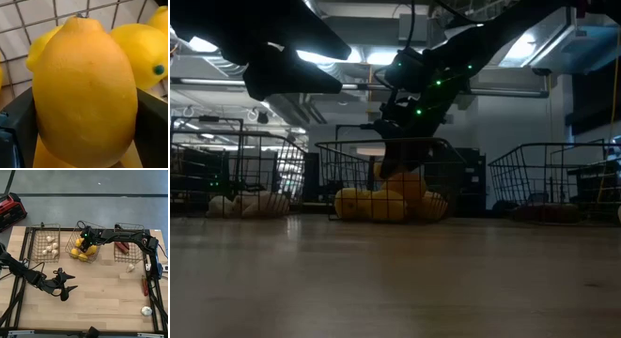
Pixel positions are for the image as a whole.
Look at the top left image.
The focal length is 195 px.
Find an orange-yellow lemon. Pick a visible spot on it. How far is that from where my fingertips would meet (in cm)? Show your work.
Where the fingertips would meet: at (82, 98), depth ≈ 10.9 cm
Orange-yellow lemon: at (84, 89), depth ≈ 7.7 cm
Forward = object depth - fingertip depth = 7.7 - 10.9 = -3.2 cm
Right of the fingertips ≈ -0.3 cm
Down from the fingertips ≈ -0.9 cm
Total distance = √(forward² + right² + down²) = √((-3.2)² + (-0.3)² + (-0.9)²) = 3.3 cm
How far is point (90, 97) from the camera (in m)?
0.078
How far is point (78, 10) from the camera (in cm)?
20.6
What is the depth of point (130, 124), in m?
0.082
